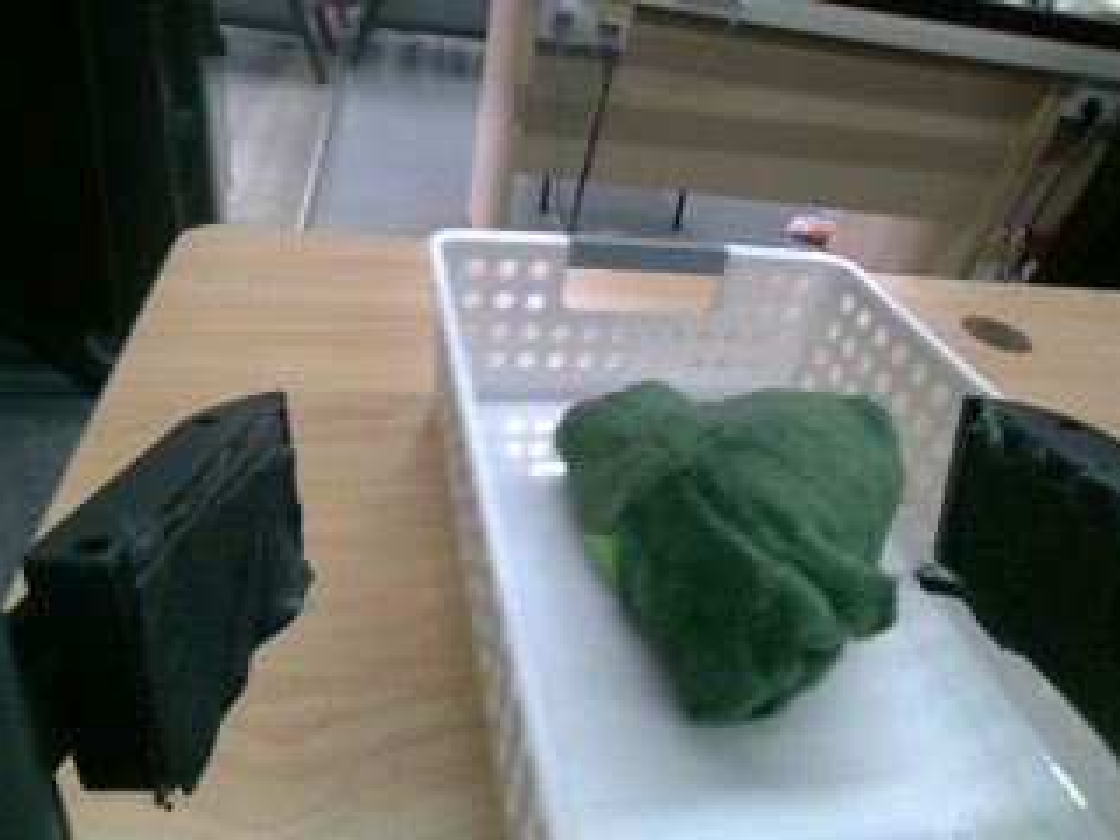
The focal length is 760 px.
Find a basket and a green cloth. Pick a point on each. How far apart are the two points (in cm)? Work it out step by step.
Basket: at (932, 743), depth ≈ 25.6 cm
Green cloth: at (736, 495), depth ≈ 23.7 cm
Gap across the image ≈ 11.2 cm
Depth gap = 25.6 - 23.7 = 1.9 cm
Total distance = √(gap across the image² + depth gap²) = √(11.2² + 1.9²) = 11.4 cm
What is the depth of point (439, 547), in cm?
29.4
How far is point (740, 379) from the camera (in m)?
0.40
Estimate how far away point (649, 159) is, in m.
1.62
